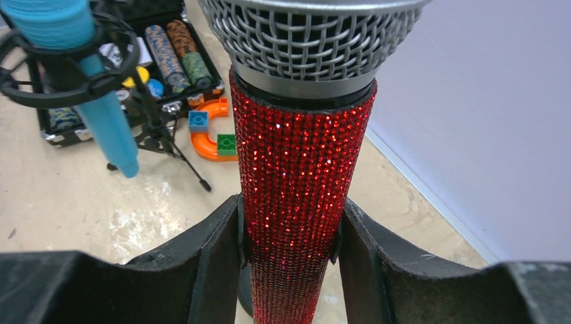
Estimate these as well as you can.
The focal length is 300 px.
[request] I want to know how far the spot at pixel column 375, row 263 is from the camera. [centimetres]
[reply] 7.4 cm.
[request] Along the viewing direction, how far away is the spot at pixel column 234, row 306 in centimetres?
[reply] 11.0 cm.
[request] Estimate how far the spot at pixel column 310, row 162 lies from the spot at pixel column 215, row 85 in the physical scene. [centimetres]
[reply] 51.4 cm.
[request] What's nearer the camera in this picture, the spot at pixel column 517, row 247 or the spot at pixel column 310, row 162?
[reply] The spot at pixel column 310, row 162.
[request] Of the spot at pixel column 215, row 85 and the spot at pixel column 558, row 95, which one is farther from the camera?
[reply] The spot at pixel column 215, row 85.
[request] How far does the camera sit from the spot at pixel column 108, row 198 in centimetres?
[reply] 47.3 cm.
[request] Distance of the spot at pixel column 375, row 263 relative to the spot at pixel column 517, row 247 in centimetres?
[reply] 53.5 cm.
